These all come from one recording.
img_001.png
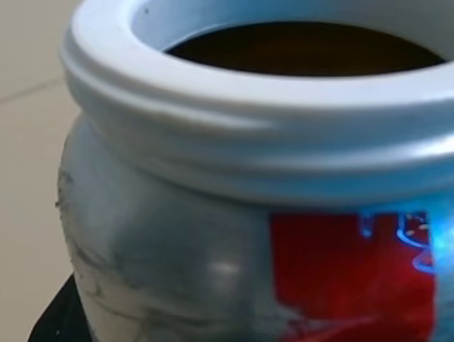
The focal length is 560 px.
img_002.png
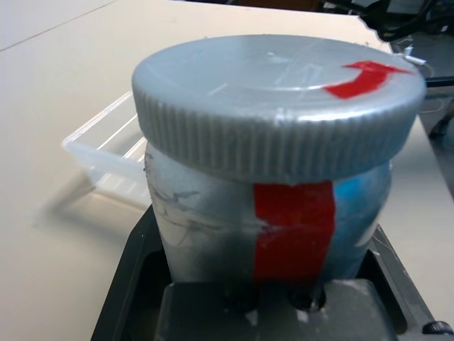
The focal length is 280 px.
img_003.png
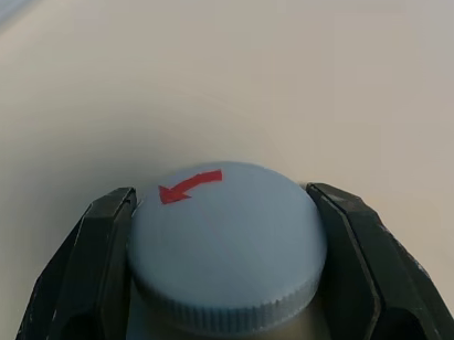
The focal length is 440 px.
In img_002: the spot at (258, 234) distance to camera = 60 mm
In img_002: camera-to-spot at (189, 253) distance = 69 mm
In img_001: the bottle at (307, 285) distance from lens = 56 mm
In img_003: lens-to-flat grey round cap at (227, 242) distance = 102 mm
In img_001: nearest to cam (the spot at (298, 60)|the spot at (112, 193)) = the spot at (112, 193)
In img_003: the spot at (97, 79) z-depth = 165 mm
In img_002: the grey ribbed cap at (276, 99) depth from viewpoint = 53 mm
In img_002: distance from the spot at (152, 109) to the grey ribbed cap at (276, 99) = 25 mm
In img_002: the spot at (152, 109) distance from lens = 56 mm
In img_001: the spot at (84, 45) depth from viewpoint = 61 mm
